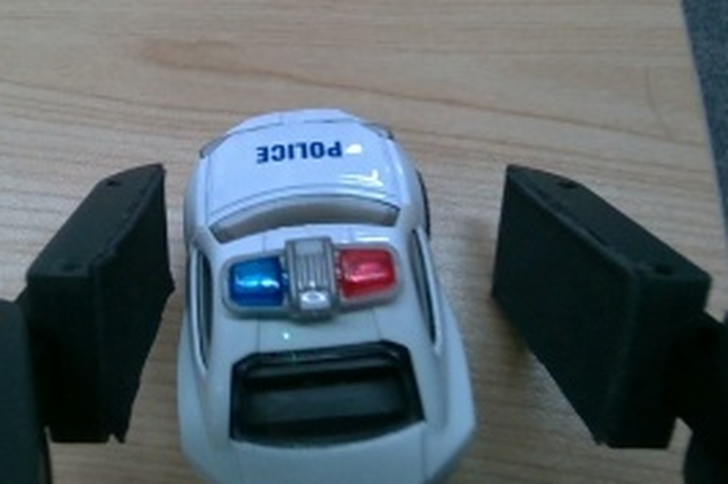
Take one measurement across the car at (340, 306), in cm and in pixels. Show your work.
True size ≈ 3.4 cm
Edges: (187, 306), (450, 306)
Apparent size = 450 - 187 = 263 px
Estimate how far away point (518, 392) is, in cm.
10.0
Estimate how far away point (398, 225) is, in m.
0.079
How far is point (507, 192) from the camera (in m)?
0.086
